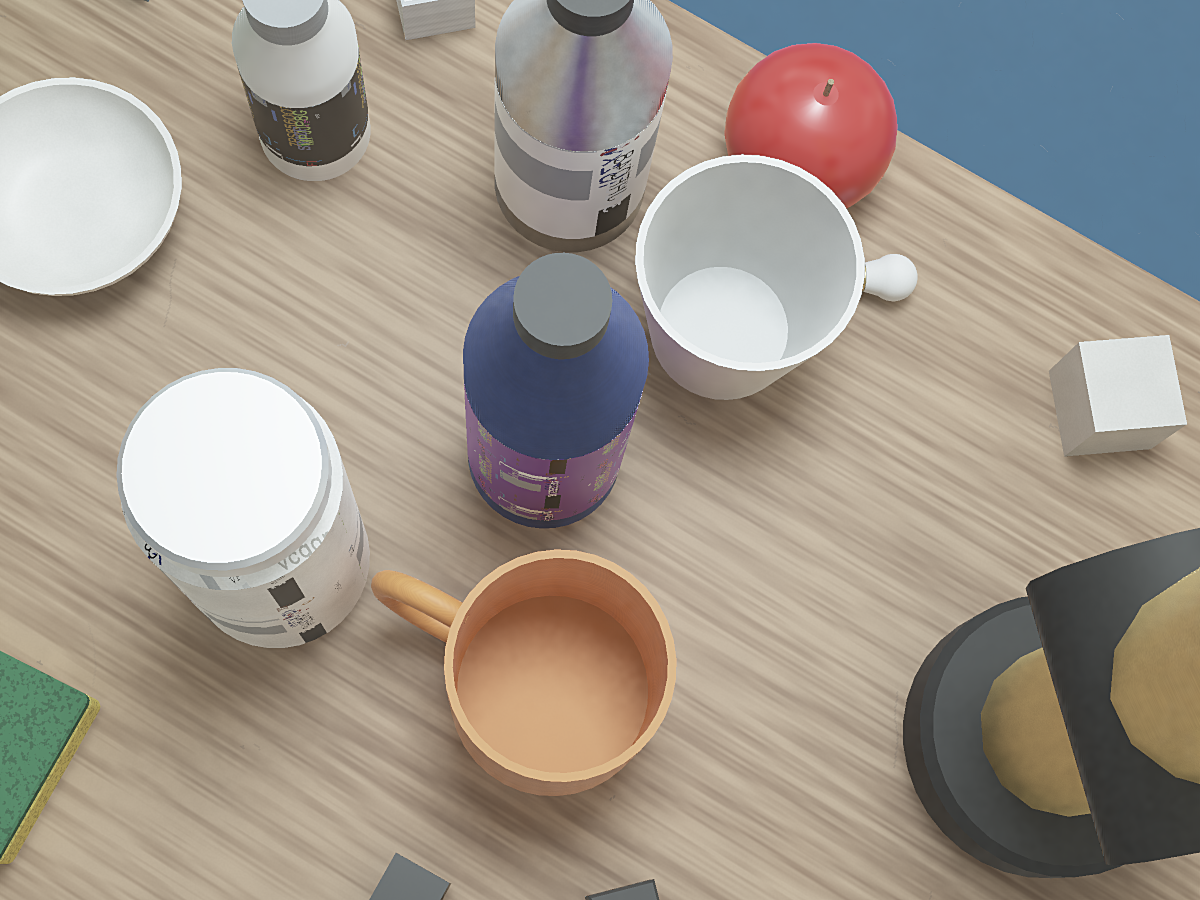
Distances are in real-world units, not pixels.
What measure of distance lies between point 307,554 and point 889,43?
1.242m

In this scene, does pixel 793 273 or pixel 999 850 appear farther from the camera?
pixel 793 273

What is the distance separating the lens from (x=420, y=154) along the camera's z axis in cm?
70.8

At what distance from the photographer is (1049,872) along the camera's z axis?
24.18 inches

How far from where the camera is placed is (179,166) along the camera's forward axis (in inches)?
26.38

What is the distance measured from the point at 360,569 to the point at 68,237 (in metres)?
0.194

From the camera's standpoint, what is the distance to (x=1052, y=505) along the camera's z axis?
2.248 ft

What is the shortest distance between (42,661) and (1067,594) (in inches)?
15.22

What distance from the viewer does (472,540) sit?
66.6 centimetres

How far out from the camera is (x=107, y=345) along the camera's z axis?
0.677 meters

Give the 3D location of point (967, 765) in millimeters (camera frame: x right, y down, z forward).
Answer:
(137, 118, 620)

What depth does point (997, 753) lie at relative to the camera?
608 millimetres

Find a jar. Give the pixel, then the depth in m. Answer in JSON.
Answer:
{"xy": [245, 506], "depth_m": 0.511}

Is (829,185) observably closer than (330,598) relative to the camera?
No

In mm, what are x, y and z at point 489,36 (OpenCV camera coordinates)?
(-48, -181, 725)

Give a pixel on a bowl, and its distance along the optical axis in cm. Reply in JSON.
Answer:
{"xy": [81, 185], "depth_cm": 69.1}

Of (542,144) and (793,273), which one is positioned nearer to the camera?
(542,144)

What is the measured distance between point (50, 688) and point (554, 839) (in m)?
0.197

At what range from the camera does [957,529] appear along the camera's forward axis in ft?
2.231
